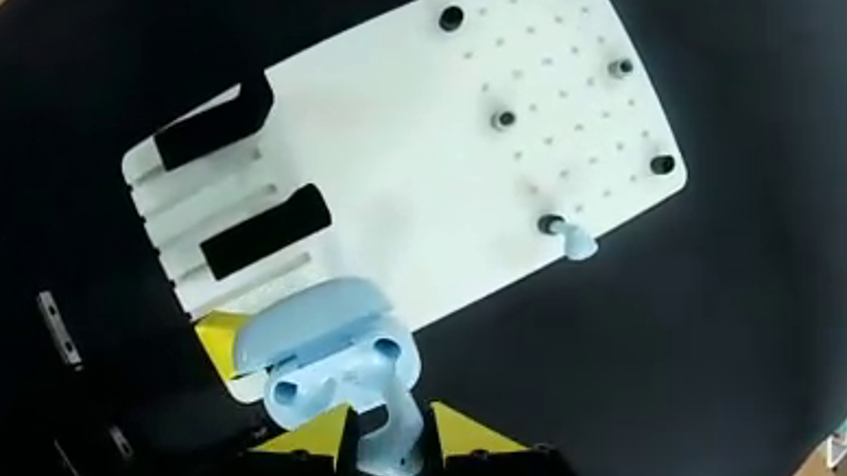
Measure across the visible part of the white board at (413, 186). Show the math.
Real size ≈ 16.1 cm
Endpoints: (339, 33), (470, 304)
Apparent size = √((470 − 339)² + (304 − 33)²) = 301 px
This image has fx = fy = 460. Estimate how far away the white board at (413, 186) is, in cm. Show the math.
Depth = focal length × real size ÷ apparent size = 460 × 16.1 ÷ 301 = 24.6 cm
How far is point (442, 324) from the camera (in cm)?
25.0
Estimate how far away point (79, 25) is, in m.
0.22
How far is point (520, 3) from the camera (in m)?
0.23
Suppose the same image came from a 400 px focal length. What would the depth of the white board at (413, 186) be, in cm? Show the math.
Depth = focal length × real size ÷ apparent size = 400 × 16.1 ÷ 301 = 21.4 cm
